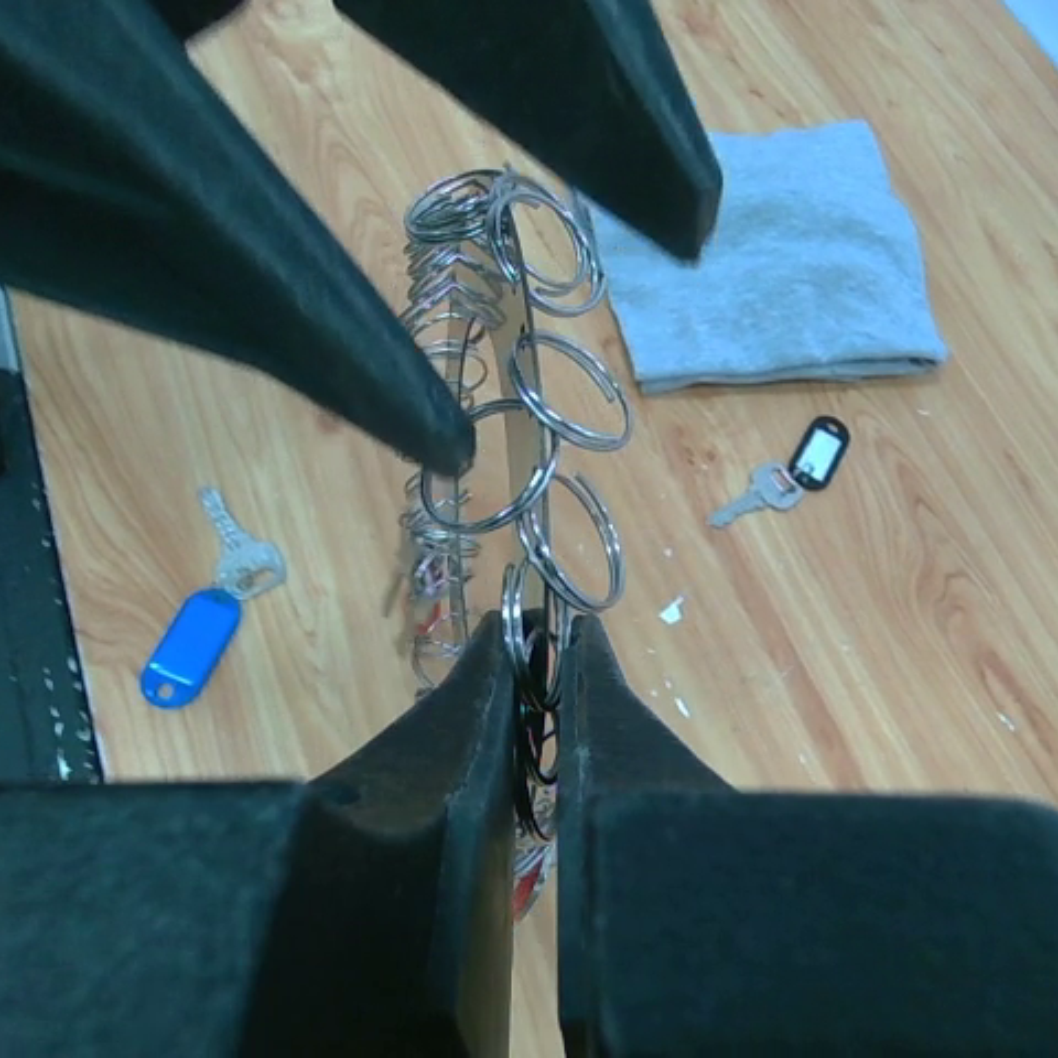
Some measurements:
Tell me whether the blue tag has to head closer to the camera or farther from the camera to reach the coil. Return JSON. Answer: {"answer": "closer"}
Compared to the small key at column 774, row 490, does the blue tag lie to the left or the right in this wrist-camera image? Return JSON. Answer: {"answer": "left"}
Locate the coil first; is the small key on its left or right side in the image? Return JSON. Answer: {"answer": "right"}
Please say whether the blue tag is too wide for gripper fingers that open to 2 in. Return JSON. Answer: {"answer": false}
